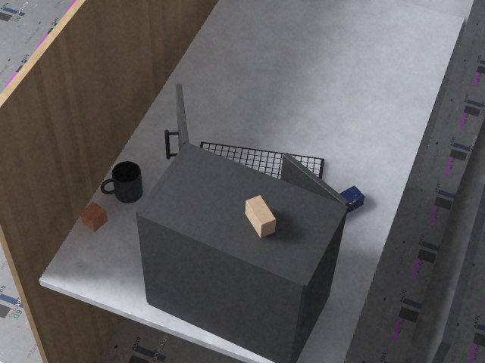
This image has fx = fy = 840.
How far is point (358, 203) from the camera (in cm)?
229.7
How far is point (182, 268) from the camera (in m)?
1.894
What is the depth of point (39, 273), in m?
2.274
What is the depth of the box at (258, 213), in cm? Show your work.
True size ≈ 8.6 cm
Endpoints: (249, 198), (271, 233)
Size in pixels = √((271 − 249)² + (233 − 198)²) = 41 px
Depth = focal length × true size / size in pixels = 840 × 8.6 / 41 = 176.2 cm
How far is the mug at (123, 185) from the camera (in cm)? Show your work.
True size ≈ 10.7 cm
Endpoints: (117, 198), (134, 162)
Size in pixels = √((134 − 117)² + (198 − 162)²) = 40 px
Depth = focal length × true size / size in pixels = 840 × 10.7 / 40 = 224.7 cm
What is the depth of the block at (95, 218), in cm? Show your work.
True size ≈ 6.4 cm
Endpoints: (86, 207), (101, 225)
Size in pixels = √((101 − 86)² + (225 − 207)²) = 23 px
Depth = focal length × true size / size in pixels = 840 × 6.4 / 23 = 233.7 cm
